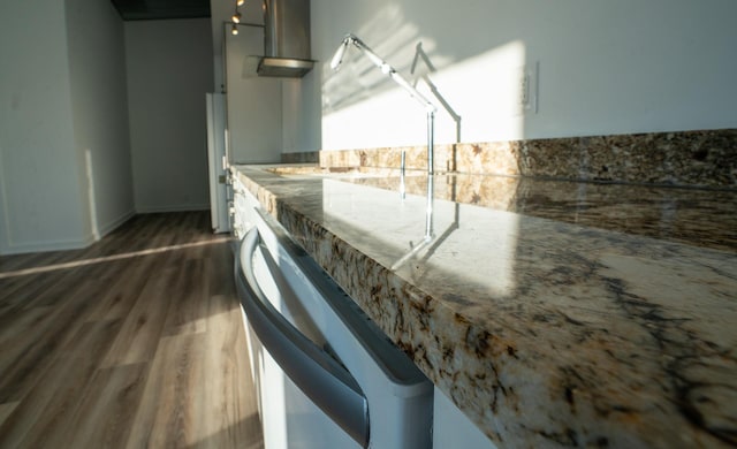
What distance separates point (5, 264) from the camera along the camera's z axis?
358cm

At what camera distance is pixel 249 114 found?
14.9 feet

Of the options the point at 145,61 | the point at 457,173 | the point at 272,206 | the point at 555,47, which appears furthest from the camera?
the point at 145,61

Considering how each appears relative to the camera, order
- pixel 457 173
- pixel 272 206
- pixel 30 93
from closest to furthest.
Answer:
pixel 272 206, pixel 457 173, pixel 30 93

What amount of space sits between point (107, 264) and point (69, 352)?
1.82 meters

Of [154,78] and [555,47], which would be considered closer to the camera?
[555,47]

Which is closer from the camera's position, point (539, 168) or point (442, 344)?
point (442, 344)

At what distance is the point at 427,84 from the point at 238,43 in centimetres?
344

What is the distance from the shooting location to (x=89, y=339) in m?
2.12

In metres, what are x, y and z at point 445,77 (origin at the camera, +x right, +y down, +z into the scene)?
(0.27, -0.53, 1.58)

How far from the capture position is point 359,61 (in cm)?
247

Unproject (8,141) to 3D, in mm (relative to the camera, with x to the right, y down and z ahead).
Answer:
(-3156, -732, 3873)

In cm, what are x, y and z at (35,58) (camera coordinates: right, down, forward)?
(-293, -146, 388)

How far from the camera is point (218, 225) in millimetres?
4965

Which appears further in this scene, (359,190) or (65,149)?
(65,149)

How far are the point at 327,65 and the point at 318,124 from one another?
18.9 inches

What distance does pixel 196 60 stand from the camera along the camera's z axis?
694 centimetres

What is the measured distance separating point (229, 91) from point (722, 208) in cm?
455

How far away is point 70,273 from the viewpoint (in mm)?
3297

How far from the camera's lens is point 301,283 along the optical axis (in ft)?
1.76

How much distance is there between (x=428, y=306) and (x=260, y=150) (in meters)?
4.61

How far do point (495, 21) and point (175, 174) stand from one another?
6800 mm

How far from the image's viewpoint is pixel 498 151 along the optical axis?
1316mm
